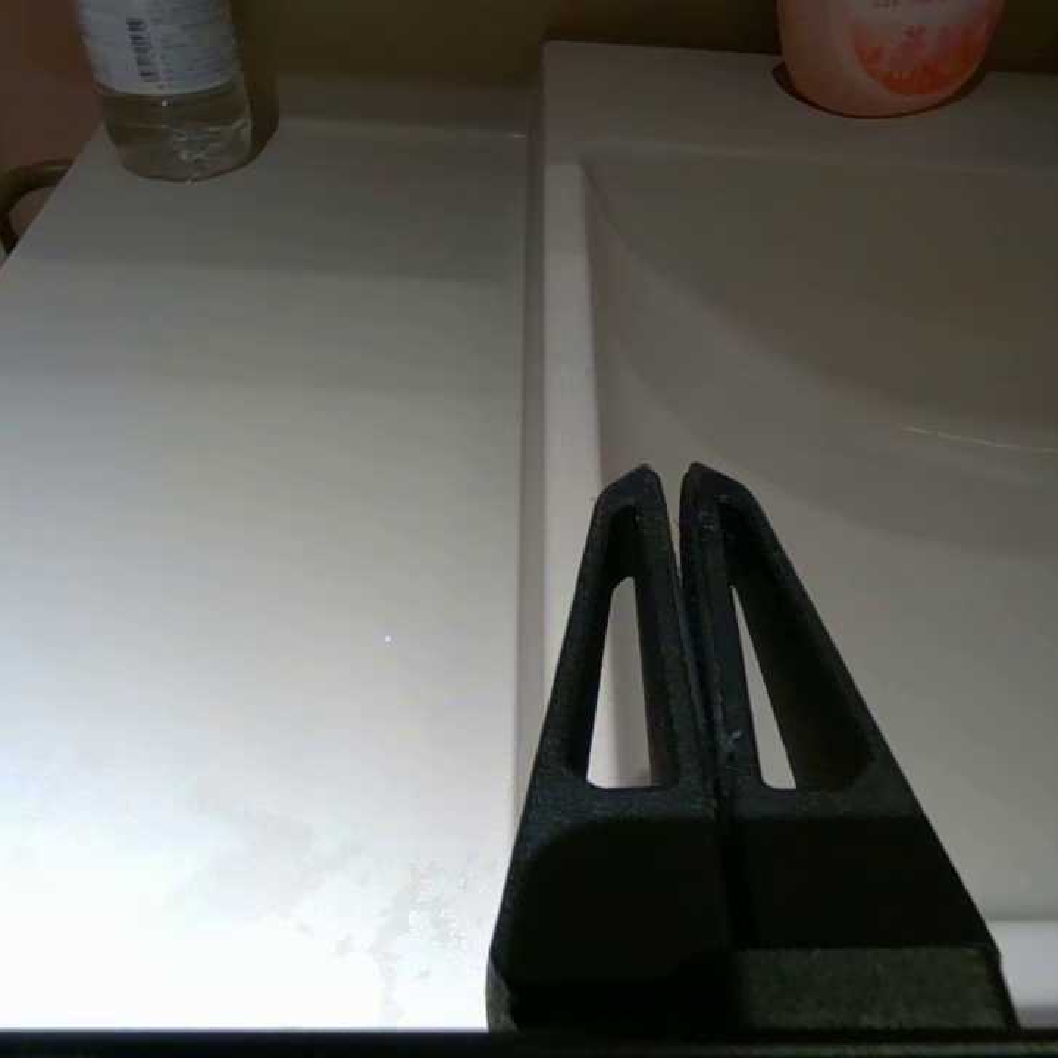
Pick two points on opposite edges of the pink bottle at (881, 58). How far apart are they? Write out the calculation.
True size ≈ 9.3 cm
Edge pixels: (785, 58), (980, 58)
Apparent size = 980 - 785 = 195 px
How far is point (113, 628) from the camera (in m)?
0.296
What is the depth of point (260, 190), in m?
0.466
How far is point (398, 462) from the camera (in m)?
0.351
